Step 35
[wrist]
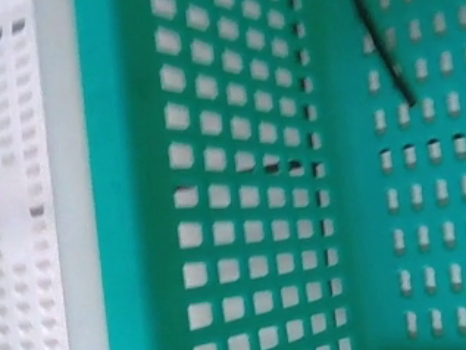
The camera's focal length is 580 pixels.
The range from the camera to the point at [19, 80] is 0.307m.
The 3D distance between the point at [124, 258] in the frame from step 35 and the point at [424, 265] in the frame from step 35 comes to 0.116m.
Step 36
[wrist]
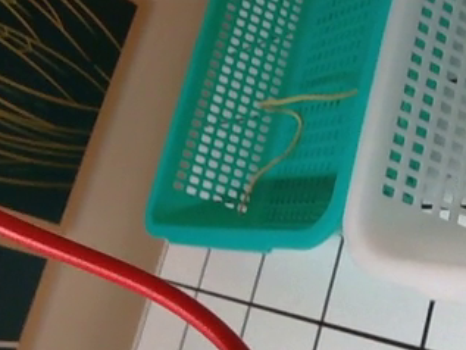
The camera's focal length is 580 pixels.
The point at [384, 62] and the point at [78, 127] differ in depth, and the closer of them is the point at [384, 62].
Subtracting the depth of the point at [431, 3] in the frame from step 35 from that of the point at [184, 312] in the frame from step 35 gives -0.069m.
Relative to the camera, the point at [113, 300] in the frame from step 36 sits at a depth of 0.757m.
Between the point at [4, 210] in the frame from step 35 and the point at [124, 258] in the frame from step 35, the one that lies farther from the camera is the point at [4, 210] in the frame from step 35.
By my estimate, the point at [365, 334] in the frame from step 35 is 0.210m from the camera.
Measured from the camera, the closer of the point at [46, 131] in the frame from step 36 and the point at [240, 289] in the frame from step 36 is the point at [240, 289] in the frame from step 36.
